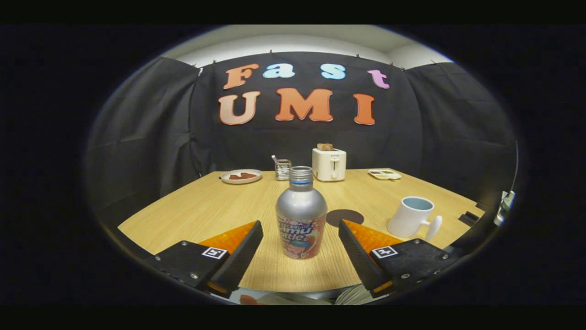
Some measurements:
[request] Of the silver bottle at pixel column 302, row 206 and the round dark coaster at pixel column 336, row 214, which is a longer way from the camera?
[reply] round dark coaster
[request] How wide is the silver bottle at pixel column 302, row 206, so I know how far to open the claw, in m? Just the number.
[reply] 0.063
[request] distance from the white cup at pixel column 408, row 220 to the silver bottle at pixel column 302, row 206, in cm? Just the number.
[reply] 23.4
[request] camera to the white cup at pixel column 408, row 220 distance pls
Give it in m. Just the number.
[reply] 0.224
